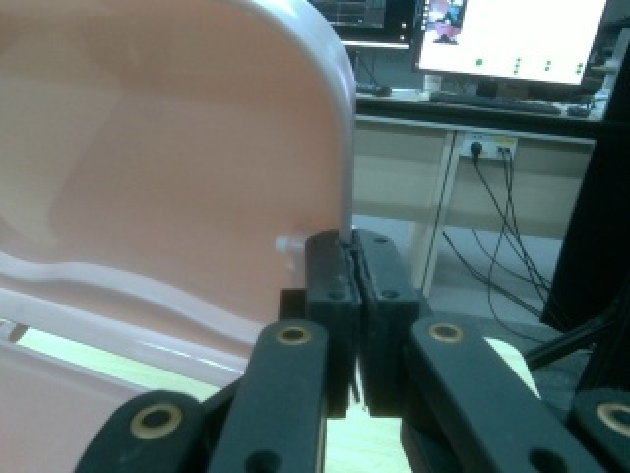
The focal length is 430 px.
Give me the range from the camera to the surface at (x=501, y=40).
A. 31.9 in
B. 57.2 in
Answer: B
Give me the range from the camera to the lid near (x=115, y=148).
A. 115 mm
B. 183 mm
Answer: B
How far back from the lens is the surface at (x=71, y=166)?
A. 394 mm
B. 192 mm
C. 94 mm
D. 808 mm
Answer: B
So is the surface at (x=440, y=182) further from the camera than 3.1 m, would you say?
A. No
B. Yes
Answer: A
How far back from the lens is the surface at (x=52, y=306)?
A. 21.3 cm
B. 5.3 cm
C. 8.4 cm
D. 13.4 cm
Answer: A
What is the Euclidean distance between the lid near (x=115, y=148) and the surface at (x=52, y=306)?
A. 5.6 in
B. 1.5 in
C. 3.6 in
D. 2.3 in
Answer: C
